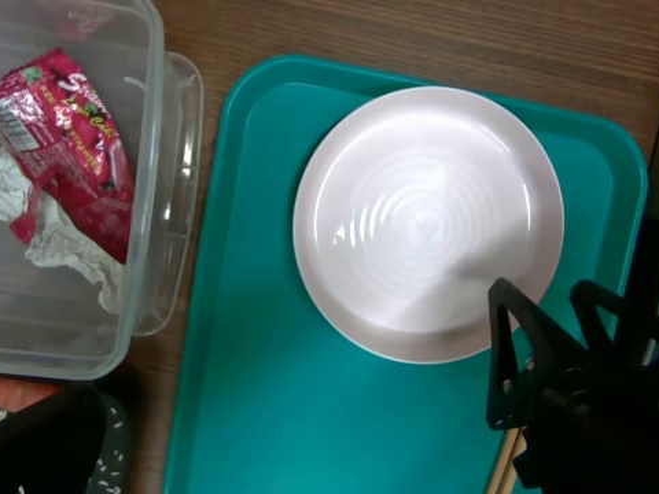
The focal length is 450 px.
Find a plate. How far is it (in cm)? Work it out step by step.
Position in the image: (429, 213)
Edge pixels: (329, 320), (524, 125)
Size in pixels = √((524 - 329)² + (320 - 125)²) = 276 px
True size ≈ 18.7 cm
Depth = focal length × true size / size in pixels = 450 × 18.7 / 276 = 30.5 cm
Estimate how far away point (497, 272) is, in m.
0.32
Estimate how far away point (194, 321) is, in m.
0.31
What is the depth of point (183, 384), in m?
0.31
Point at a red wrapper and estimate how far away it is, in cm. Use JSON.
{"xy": [44, 104], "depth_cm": 27.0}
